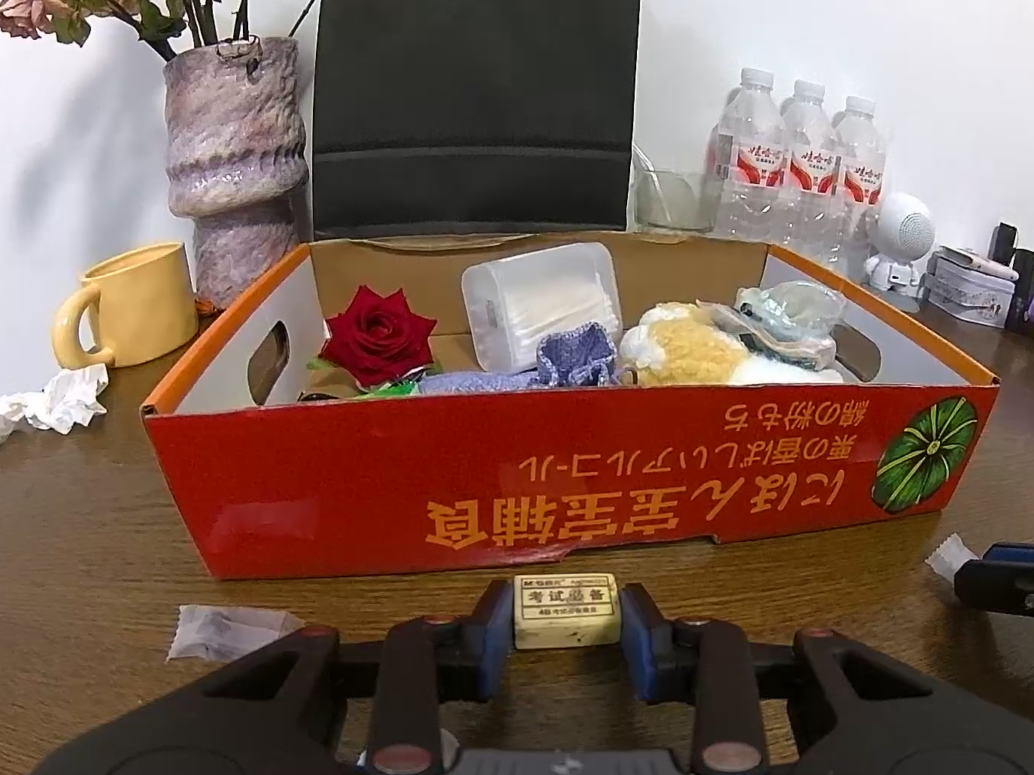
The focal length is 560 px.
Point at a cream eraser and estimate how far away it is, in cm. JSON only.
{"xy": [566, 610], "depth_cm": 14.4}
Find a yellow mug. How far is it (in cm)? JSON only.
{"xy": [132, 307], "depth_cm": 31.1}
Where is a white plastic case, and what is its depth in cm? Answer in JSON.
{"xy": [542, 315], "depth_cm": 30.2}
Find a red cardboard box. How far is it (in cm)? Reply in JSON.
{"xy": [557, 473], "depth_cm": 17.1}
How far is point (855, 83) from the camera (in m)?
0.463
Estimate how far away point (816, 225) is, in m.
0.509
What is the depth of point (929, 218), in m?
0.492
